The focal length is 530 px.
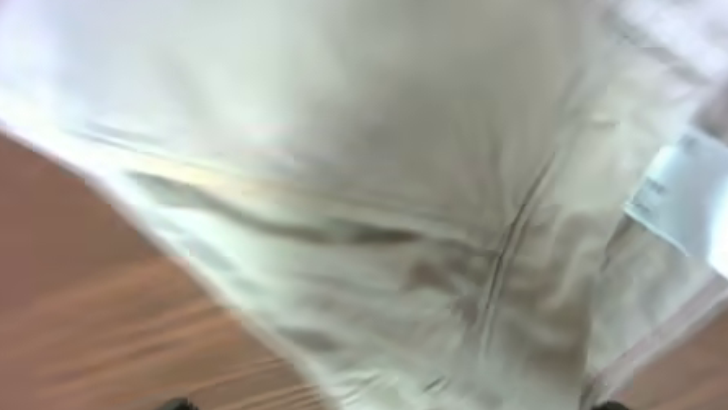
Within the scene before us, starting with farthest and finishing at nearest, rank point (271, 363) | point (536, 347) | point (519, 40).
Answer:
point (271, 363)
point (536, 347)
point (519, 40)

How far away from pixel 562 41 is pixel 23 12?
232mm

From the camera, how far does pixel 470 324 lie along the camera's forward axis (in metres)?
0.250

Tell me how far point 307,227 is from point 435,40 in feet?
0.330

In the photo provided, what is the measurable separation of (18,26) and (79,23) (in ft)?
0.093

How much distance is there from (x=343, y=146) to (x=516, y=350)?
0.418 feet

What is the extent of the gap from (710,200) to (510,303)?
0.098m

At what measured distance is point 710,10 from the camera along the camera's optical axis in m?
0.207

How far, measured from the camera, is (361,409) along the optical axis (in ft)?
0.876

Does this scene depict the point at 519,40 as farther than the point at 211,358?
No

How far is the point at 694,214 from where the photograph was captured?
225 mm

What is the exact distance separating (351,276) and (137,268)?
0.348ft

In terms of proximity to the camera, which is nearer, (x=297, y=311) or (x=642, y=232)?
(x=642, y=232)

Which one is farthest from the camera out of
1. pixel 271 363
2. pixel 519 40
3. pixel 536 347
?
pixel 271 363

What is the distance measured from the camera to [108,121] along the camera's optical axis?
0.249m

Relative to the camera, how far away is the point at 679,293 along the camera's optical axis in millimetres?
233

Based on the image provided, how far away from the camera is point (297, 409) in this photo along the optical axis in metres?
0.272

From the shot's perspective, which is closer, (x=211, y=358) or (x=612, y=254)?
(x=612, y=254)

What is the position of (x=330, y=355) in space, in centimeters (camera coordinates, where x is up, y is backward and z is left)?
(-7.5, -26.2, 1.6)

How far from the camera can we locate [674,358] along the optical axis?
240mm

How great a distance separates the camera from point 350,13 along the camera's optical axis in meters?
0.226

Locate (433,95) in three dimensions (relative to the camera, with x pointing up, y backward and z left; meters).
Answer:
(0.047, -0.229, -0.030)

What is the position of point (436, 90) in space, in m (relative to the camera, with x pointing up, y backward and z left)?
(0.049, -0.228, -0.031)
